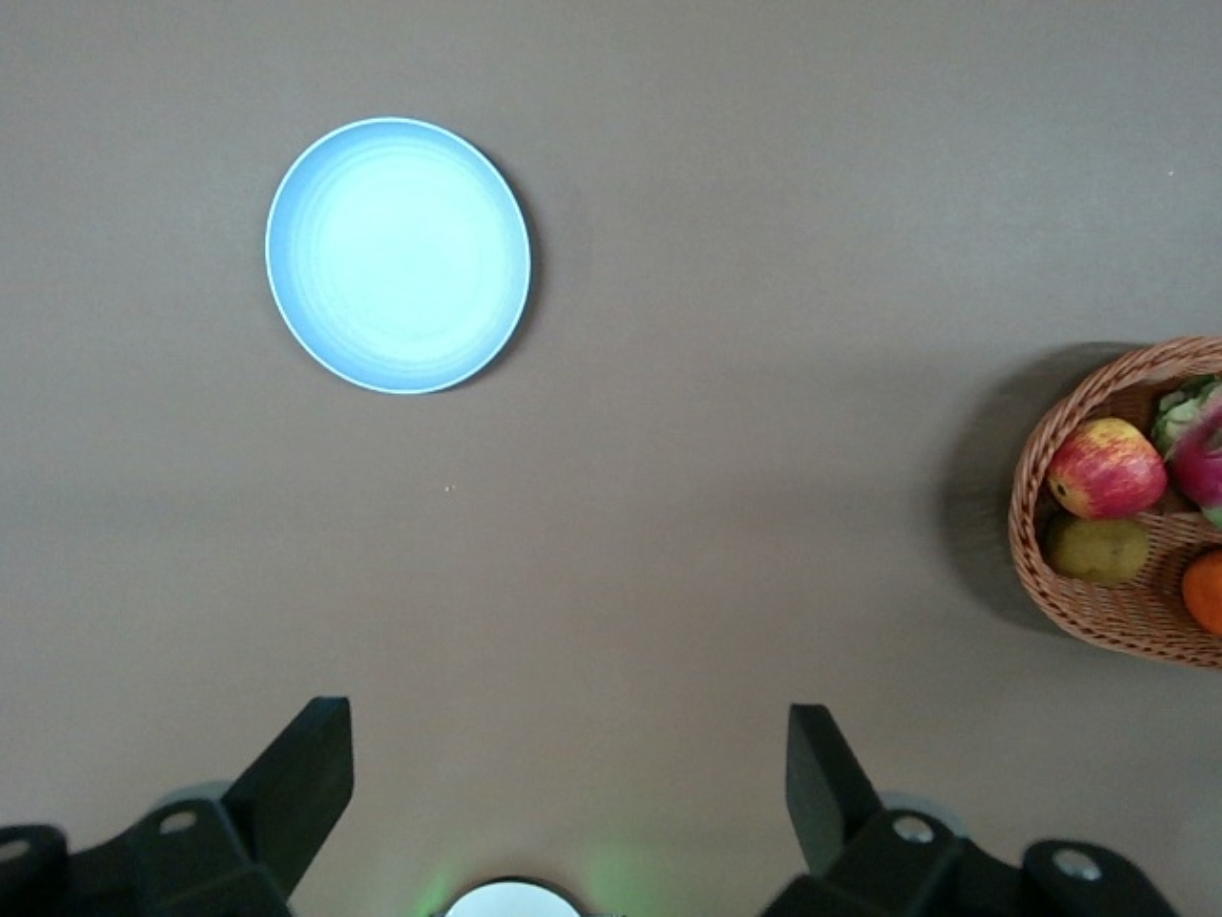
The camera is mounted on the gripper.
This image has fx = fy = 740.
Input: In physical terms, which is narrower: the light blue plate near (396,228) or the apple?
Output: the apple
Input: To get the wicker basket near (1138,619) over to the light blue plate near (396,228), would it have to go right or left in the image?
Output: left
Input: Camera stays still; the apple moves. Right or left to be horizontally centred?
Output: left
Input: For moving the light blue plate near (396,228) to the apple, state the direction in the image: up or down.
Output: down
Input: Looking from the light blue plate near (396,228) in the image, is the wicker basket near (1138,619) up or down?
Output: down
